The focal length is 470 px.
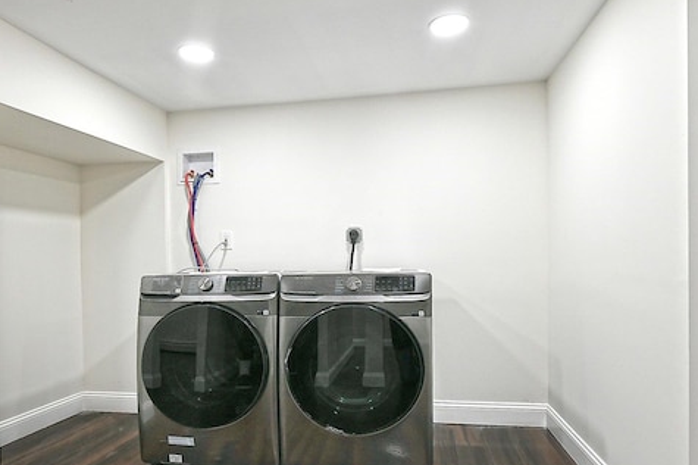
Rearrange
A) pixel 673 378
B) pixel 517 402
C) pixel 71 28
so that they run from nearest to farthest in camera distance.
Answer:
pixel 673 378 → pixel 71 28 → pixel 517 402

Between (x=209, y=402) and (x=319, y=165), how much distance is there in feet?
5.16

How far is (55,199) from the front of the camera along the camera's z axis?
116 inches

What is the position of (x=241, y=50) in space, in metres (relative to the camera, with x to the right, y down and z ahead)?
(-0.52, -0.86, 2.29)

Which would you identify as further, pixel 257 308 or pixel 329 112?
pixel 329 112

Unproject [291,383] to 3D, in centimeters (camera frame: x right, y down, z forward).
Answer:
(-27, 69, 212)

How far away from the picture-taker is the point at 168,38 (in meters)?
2.15

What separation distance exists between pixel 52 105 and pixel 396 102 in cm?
186

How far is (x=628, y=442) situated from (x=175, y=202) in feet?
9.09

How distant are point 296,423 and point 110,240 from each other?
1.87 m

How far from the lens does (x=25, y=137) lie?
244cm

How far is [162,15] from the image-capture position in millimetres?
1946

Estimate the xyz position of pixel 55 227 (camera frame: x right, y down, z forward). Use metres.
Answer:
(-1.88, -0.03, 2.94)

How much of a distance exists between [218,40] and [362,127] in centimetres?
108

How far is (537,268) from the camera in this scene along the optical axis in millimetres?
2818

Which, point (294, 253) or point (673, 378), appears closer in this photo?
point (673, 378)

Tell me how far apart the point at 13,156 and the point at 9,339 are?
1048mm

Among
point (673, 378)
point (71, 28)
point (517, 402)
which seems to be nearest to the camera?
point (673, 378)

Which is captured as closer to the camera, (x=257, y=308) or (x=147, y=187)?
(x=257, y=308)

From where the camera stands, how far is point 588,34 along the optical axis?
217cm

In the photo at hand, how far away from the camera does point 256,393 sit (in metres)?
2.14

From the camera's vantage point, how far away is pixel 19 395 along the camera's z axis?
2.62 metres

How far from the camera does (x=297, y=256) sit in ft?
9.89
